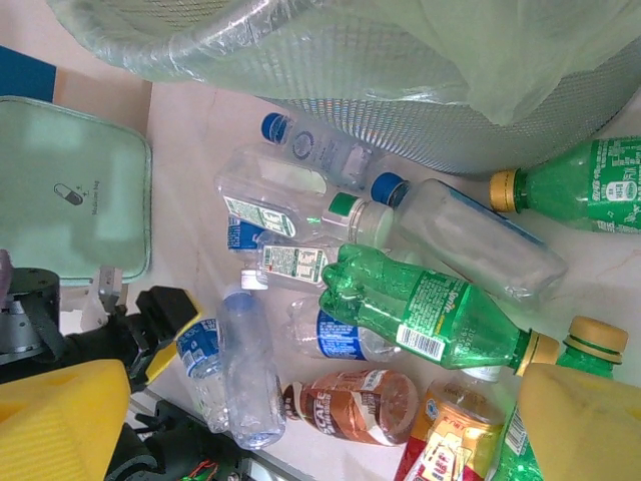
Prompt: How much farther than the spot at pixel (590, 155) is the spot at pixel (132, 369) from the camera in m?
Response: 0.143 m

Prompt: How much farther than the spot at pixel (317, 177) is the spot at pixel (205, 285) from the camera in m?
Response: 0.184 m

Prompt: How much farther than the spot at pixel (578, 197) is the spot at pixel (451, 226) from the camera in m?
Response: 0.050 m

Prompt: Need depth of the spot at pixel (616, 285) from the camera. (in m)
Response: 0.268 m

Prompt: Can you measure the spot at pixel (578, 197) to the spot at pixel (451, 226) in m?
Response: 0.081 m

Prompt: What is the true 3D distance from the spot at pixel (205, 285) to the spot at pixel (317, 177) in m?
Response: 0.270 m

